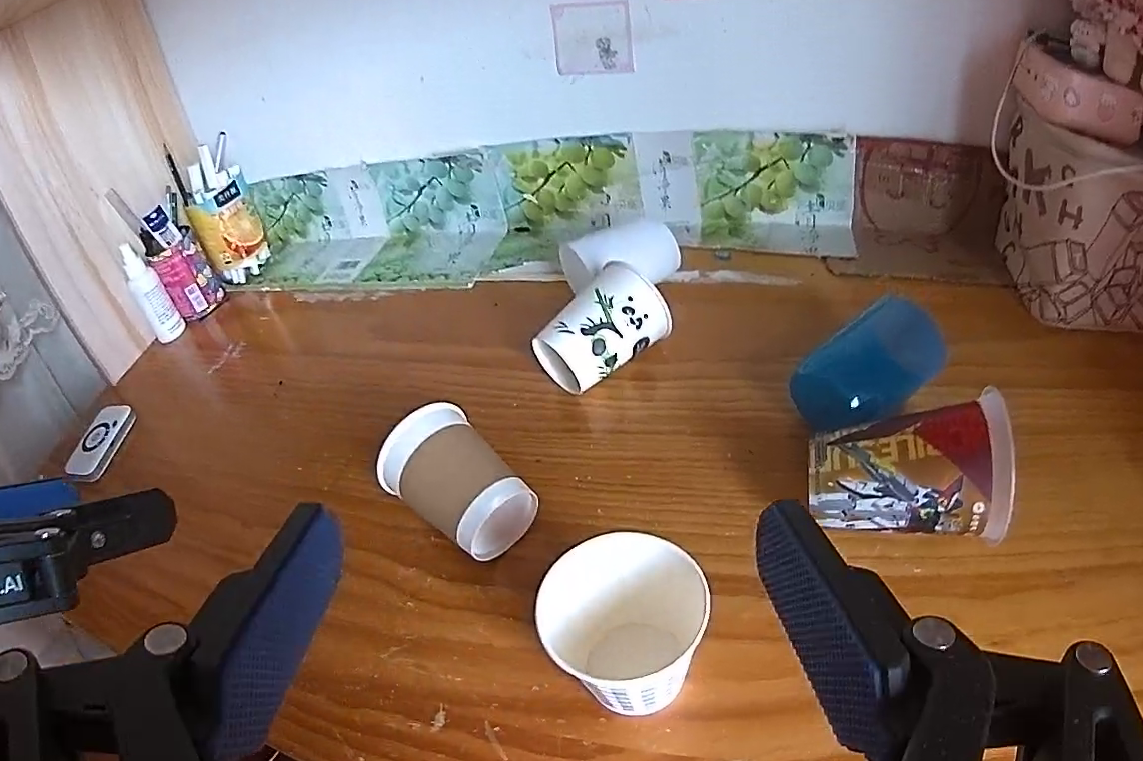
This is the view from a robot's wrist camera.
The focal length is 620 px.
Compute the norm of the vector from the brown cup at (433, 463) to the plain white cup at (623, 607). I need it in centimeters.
About 13.7 cm, straight-line.

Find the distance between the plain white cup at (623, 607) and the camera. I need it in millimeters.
289 mm.

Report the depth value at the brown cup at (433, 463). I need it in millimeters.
352 mm from the camera.

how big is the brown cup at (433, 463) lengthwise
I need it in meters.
Maybe 0.099 m.

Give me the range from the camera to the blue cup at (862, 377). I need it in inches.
13.8 in.

